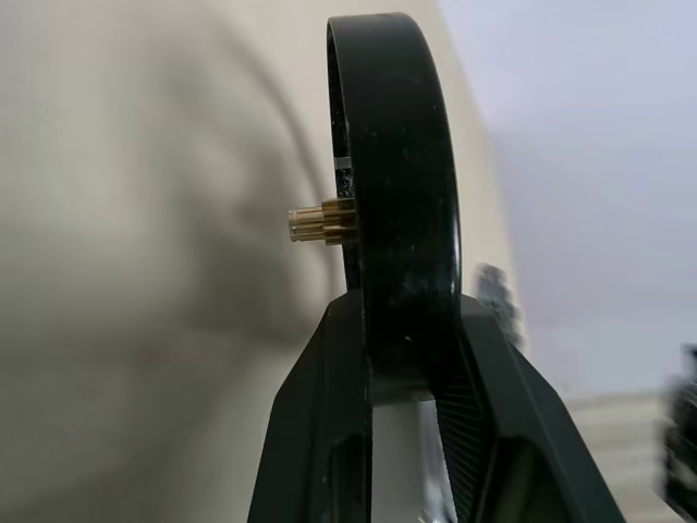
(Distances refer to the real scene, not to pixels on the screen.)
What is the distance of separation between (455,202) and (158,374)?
64 mm

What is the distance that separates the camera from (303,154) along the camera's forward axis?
155mm

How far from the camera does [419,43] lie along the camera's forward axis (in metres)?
0.077

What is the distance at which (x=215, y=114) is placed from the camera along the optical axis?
117 millimetres

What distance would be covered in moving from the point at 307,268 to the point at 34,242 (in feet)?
0.262

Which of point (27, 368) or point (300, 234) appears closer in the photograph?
point (27, 368)

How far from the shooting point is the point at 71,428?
0.232 feet

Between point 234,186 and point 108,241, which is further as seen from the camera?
point 234,186

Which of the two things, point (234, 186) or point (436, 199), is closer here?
point (436, 199)

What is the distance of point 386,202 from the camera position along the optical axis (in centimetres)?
6.5

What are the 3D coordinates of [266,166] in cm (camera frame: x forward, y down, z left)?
(13.3, -3.0, 2.5)

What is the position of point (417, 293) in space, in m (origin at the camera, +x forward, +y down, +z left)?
(0.067, 0.005, -0.011)

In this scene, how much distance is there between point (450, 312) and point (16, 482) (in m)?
0.070

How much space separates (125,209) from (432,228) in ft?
0.203

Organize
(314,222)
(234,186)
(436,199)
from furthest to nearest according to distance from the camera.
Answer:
(234,186) → (314,222) → (436,199)

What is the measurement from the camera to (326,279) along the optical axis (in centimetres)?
15.1

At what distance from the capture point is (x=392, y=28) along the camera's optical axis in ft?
0.260

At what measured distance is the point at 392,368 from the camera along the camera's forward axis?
0.072 metres

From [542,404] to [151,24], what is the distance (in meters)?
0.118

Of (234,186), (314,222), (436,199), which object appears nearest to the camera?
(436,199)

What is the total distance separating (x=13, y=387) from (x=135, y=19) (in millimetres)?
84

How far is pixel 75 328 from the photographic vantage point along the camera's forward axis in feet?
0.244

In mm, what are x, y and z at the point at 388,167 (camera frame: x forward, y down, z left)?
(65, -15, -6)
